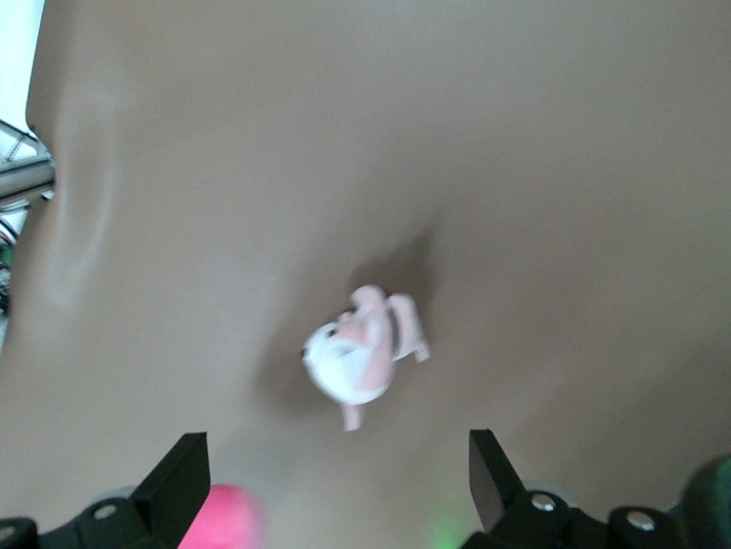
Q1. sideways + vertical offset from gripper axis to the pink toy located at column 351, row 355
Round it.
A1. left: 1 centimeter; down: 8 centimeters

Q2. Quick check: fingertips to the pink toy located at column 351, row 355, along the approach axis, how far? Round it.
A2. 36 centimeters

